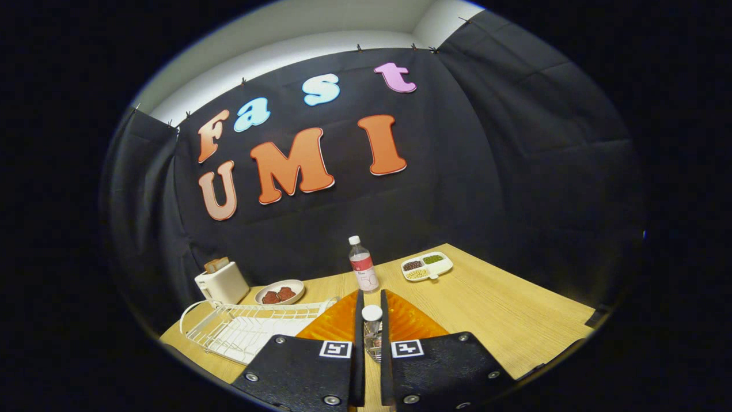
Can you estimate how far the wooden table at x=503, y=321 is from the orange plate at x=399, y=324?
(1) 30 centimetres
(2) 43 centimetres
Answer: 1
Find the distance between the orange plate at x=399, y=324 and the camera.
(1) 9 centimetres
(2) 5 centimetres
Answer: 1
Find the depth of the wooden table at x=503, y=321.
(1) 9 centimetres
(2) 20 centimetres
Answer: 2
